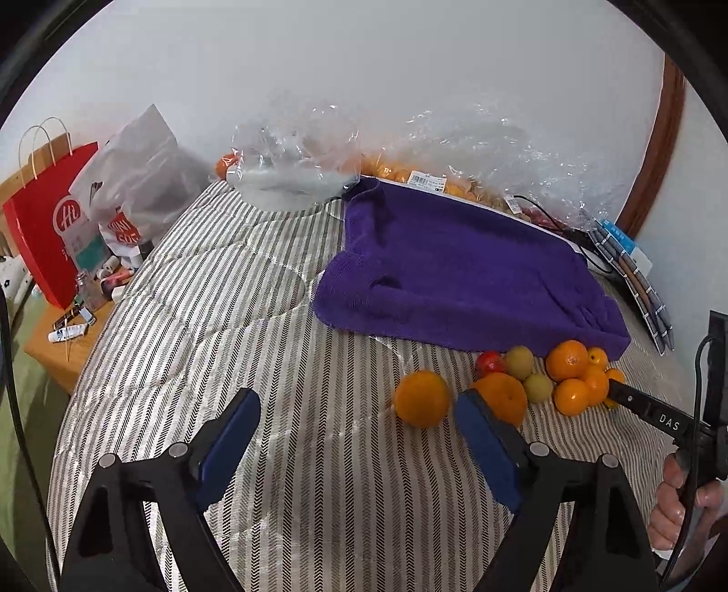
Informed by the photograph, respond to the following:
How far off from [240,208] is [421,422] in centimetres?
29.9

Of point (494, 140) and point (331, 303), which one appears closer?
point (331, 303)

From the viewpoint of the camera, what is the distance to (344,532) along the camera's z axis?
0.359ft

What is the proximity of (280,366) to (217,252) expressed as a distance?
0.142 meters

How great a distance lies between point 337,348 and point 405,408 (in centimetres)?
6.5

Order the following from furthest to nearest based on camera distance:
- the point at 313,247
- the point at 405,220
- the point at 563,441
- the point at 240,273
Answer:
the point at 405,220 → the point at 313,247 → the point at 240,273 → the point at 563,441

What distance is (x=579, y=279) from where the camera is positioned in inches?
11.84

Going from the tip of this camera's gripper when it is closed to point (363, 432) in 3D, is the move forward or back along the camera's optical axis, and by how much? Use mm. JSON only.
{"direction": "forward", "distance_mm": 22}

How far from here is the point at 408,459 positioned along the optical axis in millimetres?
144

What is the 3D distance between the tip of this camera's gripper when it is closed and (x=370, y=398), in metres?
0.042

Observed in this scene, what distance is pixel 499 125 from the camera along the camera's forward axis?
0.381m

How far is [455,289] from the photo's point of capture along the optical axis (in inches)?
9.72

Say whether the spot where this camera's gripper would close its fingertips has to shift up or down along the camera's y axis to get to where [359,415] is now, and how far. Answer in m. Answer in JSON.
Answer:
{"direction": "down", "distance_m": 0.024}

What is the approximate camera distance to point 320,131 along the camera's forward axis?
27.3 centimetres

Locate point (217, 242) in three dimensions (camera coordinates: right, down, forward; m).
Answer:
(-0.144, -0.075, 0.249)

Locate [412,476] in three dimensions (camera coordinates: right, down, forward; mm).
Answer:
(29, 90, 136)

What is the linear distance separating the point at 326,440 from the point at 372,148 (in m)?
0.447

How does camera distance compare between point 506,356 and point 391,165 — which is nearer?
point 506,356

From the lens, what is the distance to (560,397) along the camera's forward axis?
0.175 metres

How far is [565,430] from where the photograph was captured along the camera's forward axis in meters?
0.168

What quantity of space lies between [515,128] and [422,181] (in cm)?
25.2

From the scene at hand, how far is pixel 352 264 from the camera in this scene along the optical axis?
0.597ft

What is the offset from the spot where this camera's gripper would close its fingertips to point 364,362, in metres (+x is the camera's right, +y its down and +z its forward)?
(0.003, -0.004, 0.056)

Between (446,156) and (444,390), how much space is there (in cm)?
41.5

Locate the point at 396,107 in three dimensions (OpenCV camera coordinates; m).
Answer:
(0.063, -0.353, 0.373)

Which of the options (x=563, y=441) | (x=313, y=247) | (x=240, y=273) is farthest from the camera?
(x=313, y=247)

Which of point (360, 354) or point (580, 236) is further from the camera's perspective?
point (580, 236)
